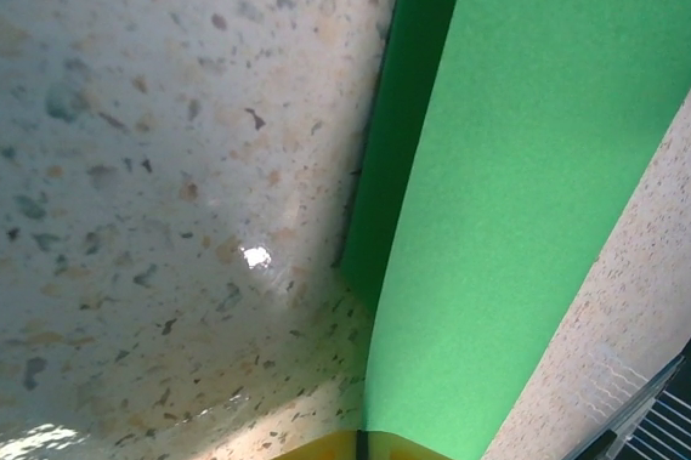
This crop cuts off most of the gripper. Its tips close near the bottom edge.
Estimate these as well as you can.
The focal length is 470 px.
> how far r the fingers from the sheet seen at <526, 211>
Round it. Reply in plain English.
Estimated at 0.07 meters.
